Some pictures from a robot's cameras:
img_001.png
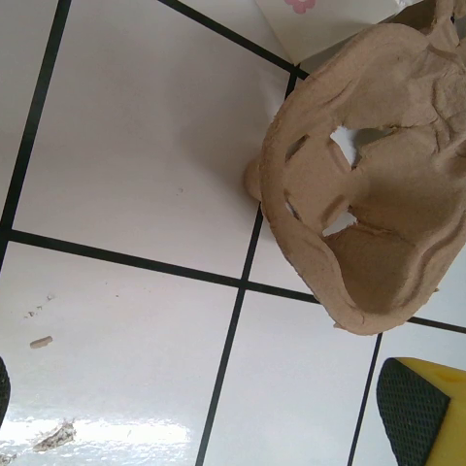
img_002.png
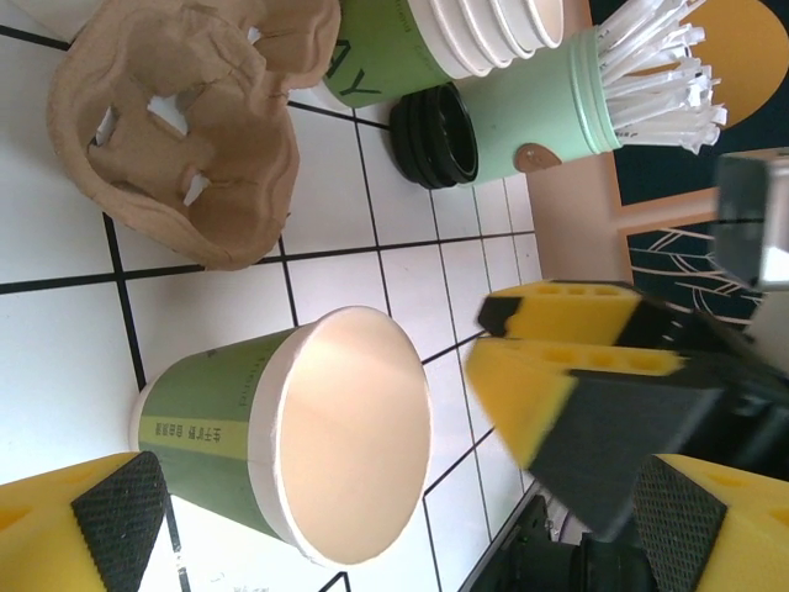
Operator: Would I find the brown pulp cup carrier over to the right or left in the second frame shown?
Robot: Left
